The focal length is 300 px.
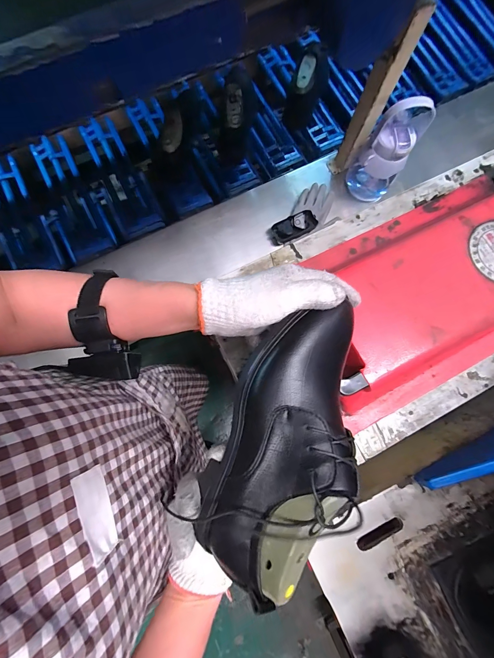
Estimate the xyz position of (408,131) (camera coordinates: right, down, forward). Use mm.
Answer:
(331, -403, 603)

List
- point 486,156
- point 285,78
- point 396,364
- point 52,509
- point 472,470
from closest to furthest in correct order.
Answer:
point 52,509 < point 396,364 < point 472,470 < point 486,156 < point 285,78

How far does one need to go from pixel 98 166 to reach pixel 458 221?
1049mm

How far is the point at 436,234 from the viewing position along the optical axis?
422 mm

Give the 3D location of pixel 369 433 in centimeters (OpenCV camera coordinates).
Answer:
(20.6, 17.6, 49.9)

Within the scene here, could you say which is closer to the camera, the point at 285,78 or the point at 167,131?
the point at 167,131

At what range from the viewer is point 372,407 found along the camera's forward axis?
1.514 feet

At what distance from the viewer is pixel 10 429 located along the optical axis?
0.599 feet

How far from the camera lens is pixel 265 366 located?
0.903 feet

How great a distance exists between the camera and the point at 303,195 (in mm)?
729

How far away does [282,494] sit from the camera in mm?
242

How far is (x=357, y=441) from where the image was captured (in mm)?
495

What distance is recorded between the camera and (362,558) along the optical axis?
46.0 centimetres

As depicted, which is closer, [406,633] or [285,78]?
[406,633]

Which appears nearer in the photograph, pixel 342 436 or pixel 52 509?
pixel 52 509

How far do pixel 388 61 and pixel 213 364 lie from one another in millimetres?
756

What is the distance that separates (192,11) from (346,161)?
0.515 meters

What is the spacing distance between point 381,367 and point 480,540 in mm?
351

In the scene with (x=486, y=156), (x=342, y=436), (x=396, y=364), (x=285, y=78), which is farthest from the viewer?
(x=285, y=78)

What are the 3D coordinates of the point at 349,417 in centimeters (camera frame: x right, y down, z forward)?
(15.8, 13.7, 45.7)

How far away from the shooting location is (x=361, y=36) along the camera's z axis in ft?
1.439

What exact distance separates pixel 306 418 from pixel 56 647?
200mm

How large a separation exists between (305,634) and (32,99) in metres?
1.798
